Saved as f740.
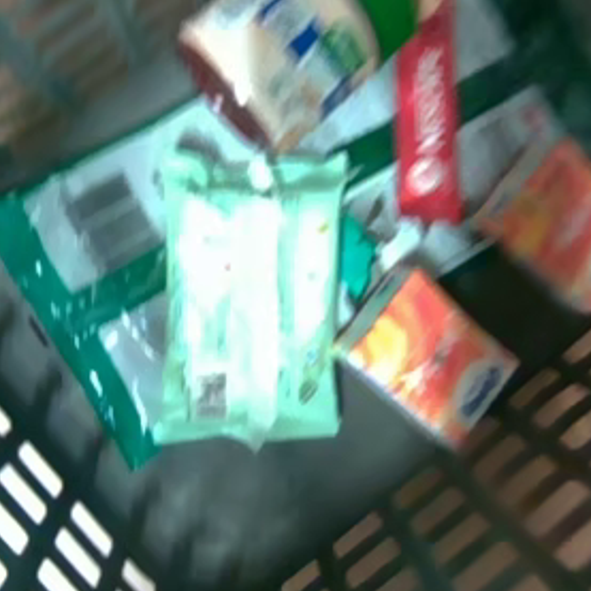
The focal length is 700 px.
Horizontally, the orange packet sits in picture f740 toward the right.
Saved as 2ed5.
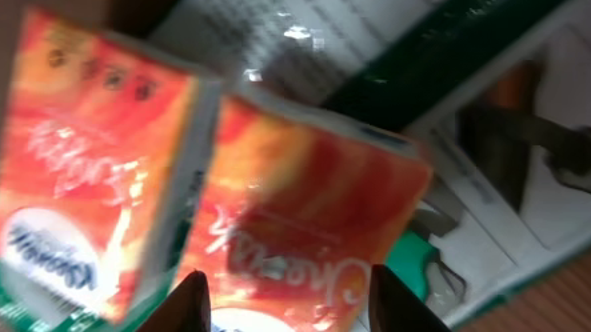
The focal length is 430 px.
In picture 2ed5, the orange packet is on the left.
